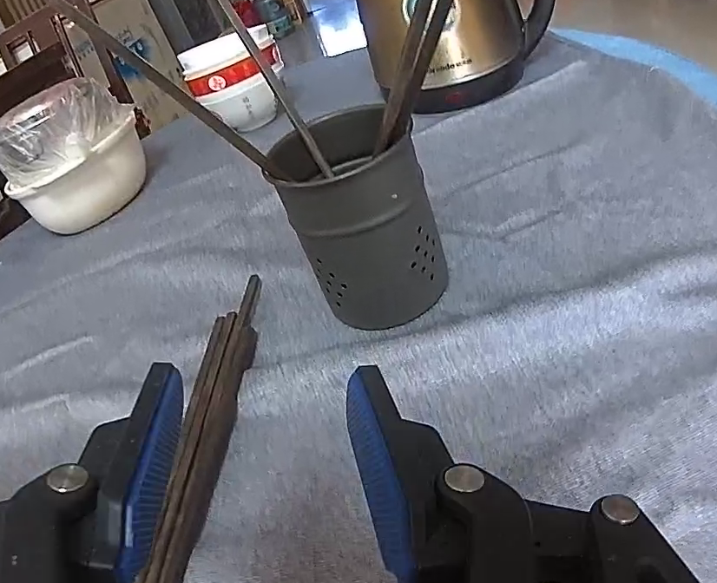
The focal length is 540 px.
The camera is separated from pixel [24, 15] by 2080 millimeters.
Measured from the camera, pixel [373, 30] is 464 millimeters away.
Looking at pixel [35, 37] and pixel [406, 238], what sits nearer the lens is pixel [406, 238].
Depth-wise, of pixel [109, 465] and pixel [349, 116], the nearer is pixel [109, 465].
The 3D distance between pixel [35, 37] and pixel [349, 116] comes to 1633 millimeters.
